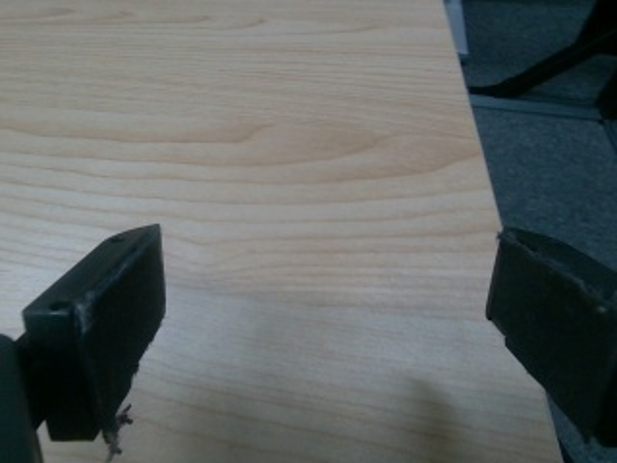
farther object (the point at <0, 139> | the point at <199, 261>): The point at <0, 139>
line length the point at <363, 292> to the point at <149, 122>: 122 millimetres
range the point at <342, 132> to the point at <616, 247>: 1070 millimetres
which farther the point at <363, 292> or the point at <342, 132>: The point at <342, 132>
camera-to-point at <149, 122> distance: 184 millimetres
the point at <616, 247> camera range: 999 millimetres
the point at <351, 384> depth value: 118 millimetres
